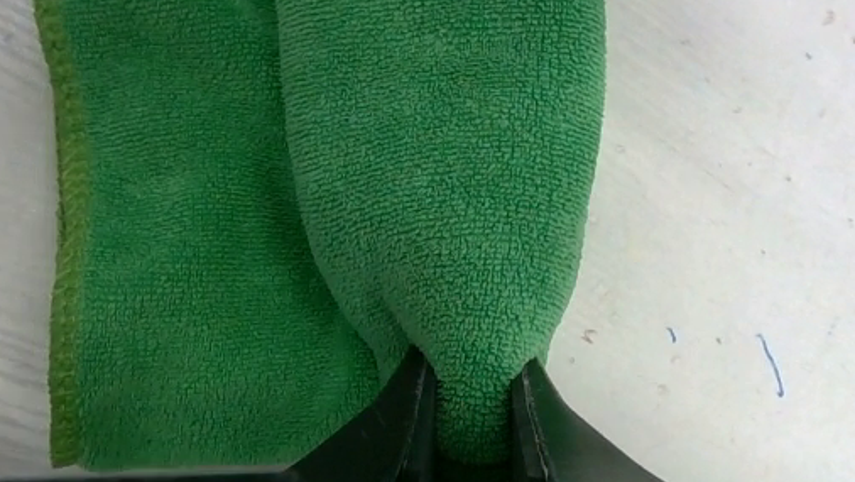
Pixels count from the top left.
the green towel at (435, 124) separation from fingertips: 0.05 m
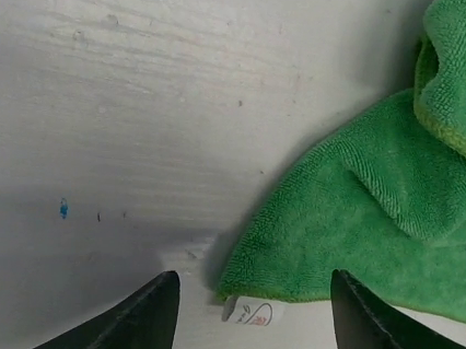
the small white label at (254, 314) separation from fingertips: 0.04 m
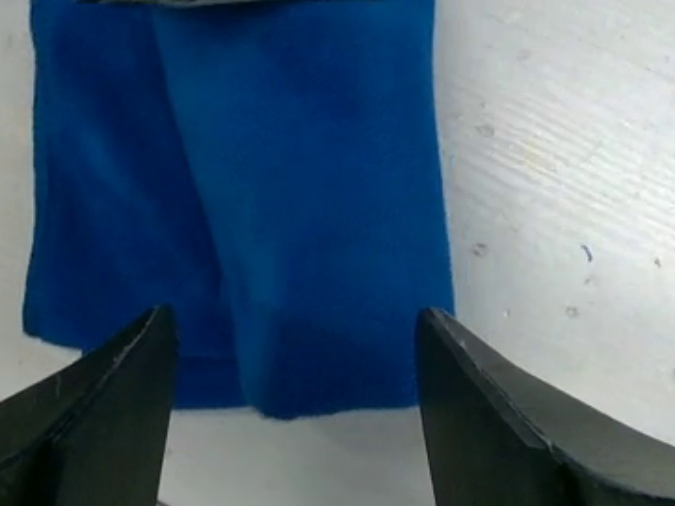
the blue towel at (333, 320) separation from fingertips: 0.02 m
